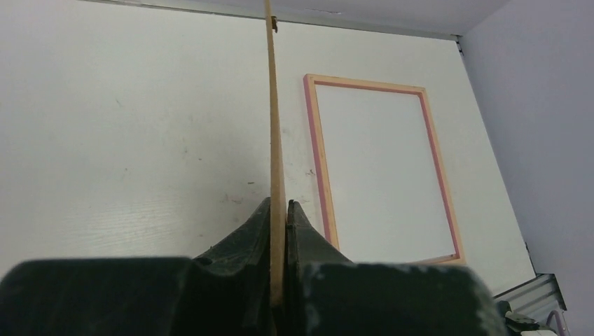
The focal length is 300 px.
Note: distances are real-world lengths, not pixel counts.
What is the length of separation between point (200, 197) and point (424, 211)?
0.490m

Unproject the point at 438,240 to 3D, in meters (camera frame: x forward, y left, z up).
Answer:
(0.686, -0.326, -0.156)

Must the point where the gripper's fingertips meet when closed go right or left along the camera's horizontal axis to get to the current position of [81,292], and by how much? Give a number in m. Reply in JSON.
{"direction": "left", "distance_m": 0.017}

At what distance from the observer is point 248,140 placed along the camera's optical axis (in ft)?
1.871

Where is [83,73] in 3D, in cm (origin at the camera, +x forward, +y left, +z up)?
(48.9, 34.6, 16.1)

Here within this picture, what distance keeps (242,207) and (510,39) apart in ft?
2.839

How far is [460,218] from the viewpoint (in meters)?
0.729

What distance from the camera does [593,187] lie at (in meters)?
0.704

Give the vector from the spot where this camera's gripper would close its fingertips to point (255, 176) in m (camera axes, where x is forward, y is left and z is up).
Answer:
(0.408, 0.068, 0.008)

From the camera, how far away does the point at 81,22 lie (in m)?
0.509

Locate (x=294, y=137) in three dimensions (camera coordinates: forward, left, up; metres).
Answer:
(0.610, 0.001, 0.069)

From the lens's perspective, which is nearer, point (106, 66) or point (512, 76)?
point (106, 66)

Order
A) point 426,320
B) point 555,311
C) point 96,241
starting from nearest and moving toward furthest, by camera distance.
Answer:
point 426,320 < point 96,241 < point 555,311

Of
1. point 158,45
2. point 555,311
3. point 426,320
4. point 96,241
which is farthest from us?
point 555,311

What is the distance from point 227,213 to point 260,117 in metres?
0.197

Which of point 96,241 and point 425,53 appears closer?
point 96,241

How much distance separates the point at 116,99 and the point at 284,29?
37.5cm

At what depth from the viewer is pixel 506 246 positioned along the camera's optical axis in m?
0.767

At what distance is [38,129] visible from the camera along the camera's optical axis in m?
0.446

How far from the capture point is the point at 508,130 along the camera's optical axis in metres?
0.860

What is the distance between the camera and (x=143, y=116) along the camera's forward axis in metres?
0.508

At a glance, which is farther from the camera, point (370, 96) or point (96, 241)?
point (370, 96)

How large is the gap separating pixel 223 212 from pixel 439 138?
57.5 centimetres

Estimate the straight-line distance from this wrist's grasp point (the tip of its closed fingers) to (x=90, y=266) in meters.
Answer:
0.118

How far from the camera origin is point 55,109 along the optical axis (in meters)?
0.461

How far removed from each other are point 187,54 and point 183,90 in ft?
0.253

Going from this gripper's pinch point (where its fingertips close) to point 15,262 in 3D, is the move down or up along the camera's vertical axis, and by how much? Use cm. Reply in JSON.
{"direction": "down", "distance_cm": 10.3}
